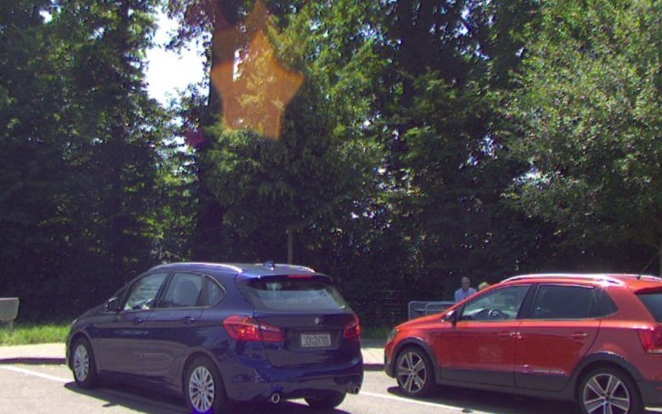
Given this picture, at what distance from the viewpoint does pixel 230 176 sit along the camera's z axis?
18.2 metres

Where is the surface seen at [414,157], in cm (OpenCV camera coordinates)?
(236, -139, 2607)

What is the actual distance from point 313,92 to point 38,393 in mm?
10599

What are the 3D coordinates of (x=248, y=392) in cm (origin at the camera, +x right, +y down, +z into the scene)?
(-79, 169, 796)

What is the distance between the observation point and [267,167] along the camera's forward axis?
58.9ft

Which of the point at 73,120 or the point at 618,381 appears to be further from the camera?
the point at 73,120

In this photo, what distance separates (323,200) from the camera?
1830 cm

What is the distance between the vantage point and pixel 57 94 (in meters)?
27.6

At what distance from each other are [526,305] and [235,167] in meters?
9.57

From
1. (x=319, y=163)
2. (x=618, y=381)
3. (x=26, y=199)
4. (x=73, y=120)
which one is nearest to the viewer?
(x=618, y=381)

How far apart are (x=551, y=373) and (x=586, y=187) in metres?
10.8

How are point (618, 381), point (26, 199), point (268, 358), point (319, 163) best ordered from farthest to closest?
point (26, 199) > point (319, 163) > point (618, 381) > point (268, 358)

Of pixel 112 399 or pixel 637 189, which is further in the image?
pixel 637 189

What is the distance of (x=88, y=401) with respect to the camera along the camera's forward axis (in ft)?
29.8

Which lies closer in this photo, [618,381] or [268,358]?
[268,358]

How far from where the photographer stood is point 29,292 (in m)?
26.7

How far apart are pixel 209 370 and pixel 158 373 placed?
2.71 feet

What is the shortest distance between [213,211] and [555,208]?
11.2 meters

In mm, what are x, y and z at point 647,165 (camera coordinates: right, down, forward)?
(5963, -738, 17704)

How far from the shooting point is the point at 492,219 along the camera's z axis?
81.6 feet

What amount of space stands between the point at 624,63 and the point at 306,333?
41.8 ft

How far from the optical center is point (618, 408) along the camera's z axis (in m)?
8.64

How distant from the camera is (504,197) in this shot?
24.7 m
